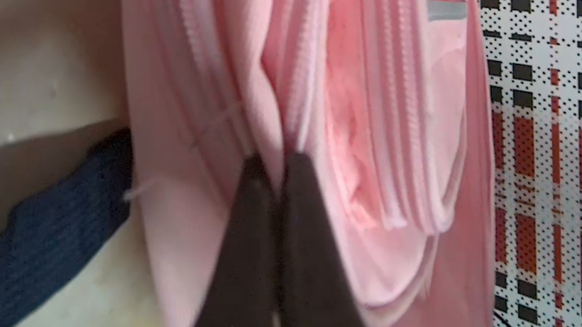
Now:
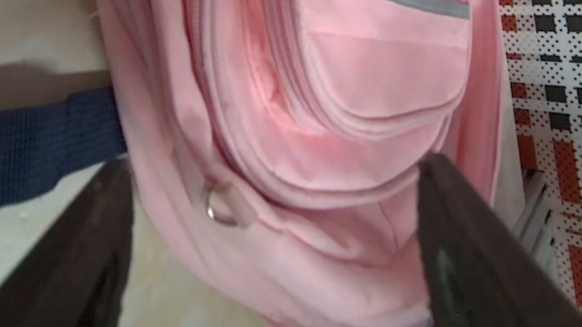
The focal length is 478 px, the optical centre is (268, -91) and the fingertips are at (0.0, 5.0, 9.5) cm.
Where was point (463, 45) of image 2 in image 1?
[461, 46]
